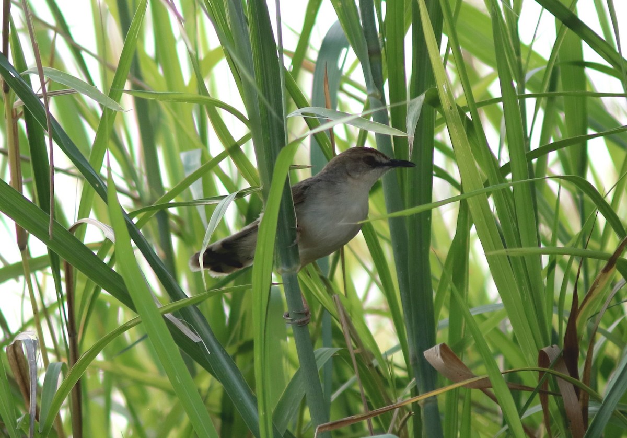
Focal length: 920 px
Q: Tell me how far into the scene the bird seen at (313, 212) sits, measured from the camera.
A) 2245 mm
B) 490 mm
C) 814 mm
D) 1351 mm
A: B
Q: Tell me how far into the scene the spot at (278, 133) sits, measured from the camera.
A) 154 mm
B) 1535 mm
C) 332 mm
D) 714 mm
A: C
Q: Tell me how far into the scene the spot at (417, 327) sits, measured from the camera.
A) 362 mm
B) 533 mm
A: A
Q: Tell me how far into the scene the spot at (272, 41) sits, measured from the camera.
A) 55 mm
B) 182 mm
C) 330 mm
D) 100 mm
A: C
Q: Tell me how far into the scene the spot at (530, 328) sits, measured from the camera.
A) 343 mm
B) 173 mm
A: A
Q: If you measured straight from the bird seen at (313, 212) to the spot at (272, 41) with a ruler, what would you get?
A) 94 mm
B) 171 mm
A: B
